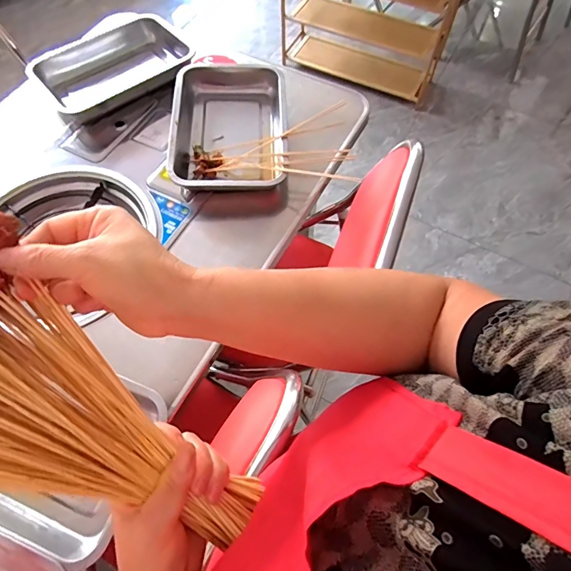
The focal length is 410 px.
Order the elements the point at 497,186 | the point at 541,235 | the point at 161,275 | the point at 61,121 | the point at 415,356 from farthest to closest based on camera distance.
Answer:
the point at 497,186 → the point at 541,235 → the point at 61,121 → the point at 415,356 → the point at 161,275

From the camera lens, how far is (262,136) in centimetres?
83.7

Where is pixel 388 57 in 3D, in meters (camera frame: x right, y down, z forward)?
(0.472, -1.050, 1.875)

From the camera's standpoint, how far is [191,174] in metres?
0.76

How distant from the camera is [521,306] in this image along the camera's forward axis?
0.27 meters

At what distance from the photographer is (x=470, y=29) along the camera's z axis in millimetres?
2102

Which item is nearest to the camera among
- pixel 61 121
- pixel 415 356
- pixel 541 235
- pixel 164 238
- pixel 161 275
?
pixel 161 275

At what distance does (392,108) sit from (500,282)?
94.7 centimetres

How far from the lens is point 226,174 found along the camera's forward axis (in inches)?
31.03

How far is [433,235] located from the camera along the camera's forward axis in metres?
1.57

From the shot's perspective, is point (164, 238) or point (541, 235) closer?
point (164, 238)

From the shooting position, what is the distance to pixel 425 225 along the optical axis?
5.275 ft

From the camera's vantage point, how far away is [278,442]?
46.8cm

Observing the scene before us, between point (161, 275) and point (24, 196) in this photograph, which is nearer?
point (161, 275)

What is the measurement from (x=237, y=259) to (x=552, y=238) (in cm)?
128.7

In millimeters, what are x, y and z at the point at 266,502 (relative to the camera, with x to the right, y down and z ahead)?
(-13, 145, 273)

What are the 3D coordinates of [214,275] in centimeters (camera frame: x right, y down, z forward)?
(-4.7, -0.6, 26.8)

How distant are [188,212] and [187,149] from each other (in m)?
0.14

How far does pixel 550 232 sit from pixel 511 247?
0.492 ft

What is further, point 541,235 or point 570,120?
point 570,120

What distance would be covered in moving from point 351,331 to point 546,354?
0.12 metres

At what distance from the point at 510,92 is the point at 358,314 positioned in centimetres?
209.7

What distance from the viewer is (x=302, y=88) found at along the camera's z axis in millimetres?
904
